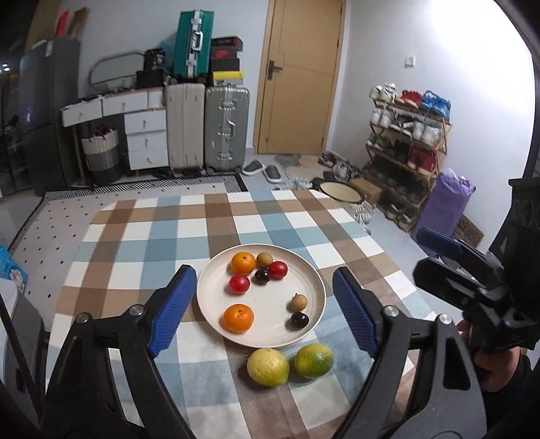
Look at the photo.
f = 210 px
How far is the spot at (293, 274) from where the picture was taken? 0.36 m.
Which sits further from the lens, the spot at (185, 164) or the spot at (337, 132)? I'd go with the spot at (337, 132).
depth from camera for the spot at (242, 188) Somewhere near 1.59 m.
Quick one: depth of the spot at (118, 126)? That's 1.37 m.
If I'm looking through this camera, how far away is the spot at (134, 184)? It's roughly 1.48 m from the lens.
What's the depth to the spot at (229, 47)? Approximately 1.32 m.
